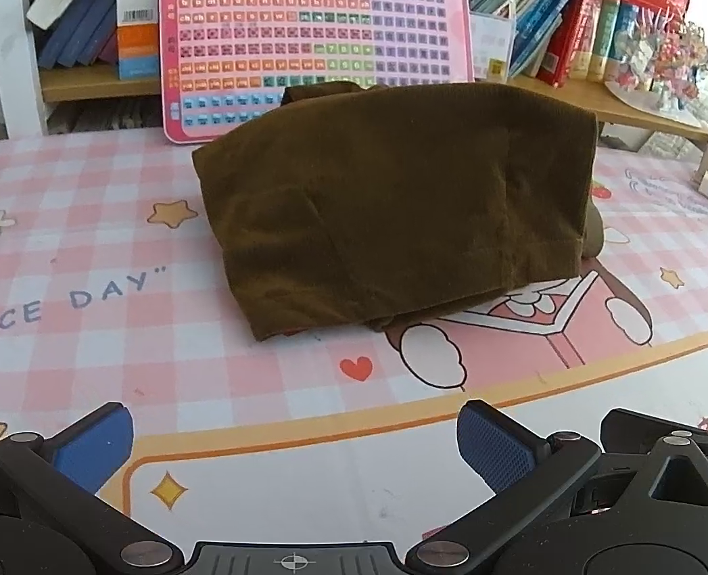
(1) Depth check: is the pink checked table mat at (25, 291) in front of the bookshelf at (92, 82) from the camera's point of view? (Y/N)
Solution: Y
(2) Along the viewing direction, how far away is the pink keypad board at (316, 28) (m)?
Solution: around 0.424 metres
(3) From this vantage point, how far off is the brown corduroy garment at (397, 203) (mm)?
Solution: around 264 millimetres
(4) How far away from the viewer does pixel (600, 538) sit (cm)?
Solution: around 6.1 centimetres
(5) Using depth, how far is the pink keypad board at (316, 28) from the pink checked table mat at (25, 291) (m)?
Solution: around 0.339 metres
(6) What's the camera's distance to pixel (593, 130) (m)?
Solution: around 0.238 metres
